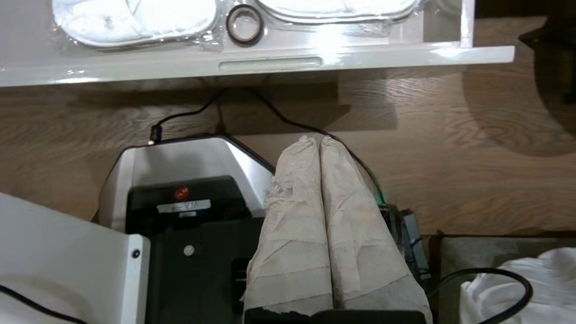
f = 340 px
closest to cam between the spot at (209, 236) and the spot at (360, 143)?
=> spot at (209, 236)
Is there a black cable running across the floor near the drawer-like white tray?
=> Yes, a black cable runs across the floor there.
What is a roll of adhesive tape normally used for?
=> It is normally used for sticking, sealing or holding things together.
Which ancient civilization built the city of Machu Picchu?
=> The Inca civilization built Machu Picchu.
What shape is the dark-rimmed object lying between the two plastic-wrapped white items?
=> It is ring-shaped, with a round opening in the middle.
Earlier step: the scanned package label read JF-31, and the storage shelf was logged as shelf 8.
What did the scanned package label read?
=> JF-31
